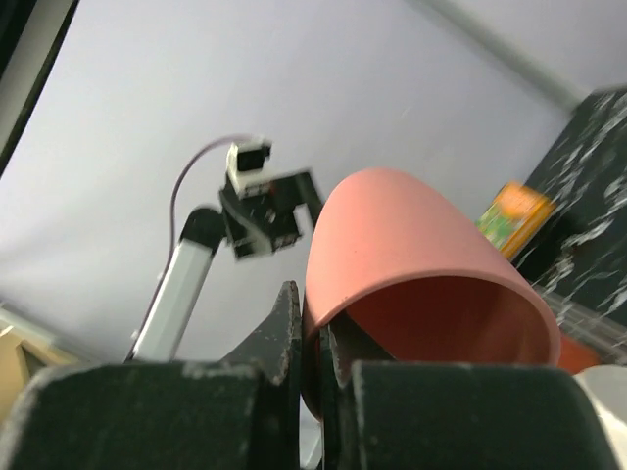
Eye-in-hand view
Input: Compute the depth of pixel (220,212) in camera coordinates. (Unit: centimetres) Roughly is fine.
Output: 57
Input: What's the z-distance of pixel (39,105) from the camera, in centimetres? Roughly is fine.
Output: 76
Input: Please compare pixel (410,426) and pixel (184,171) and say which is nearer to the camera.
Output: pixel (410,426)
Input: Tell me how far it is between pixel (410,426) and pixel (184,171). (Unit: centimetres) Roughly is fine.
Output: 83
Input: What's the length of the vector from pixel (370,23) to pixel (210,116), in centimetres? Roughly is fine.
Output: 37
